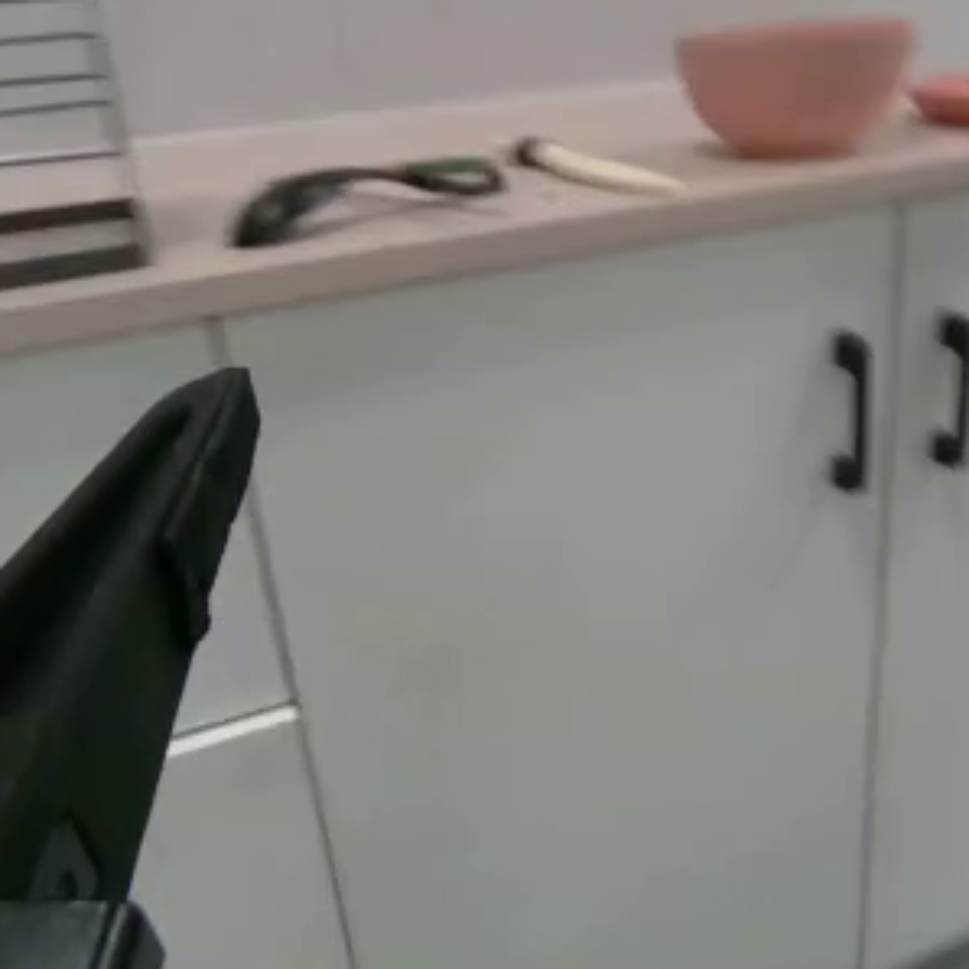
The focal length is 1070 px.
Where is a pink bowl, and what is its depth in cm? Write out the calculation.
Location: (788, 79)
Edges: (687, 89), (895, 89)
Size in pixels = 895 − 687 = 208 px
Real size ≈ 12.8 cm
Distance from the camera = focal length × real size / size in pixels = 1070 × 12.8 / 208 = 65.8 cm
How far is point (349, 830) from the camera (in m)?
0.63
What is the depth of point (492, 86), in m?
1.11
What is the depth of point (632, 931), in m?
0.76
